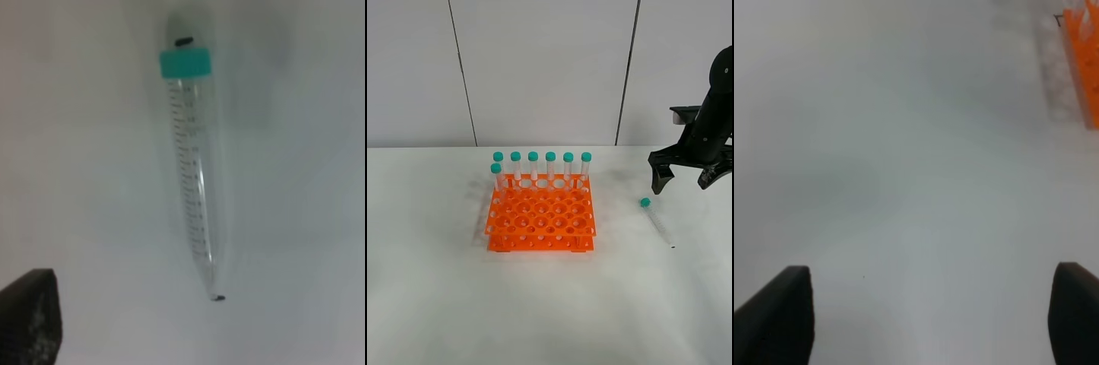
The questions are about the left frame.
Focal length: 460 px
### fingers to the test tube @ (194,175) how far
around 4.3 inches

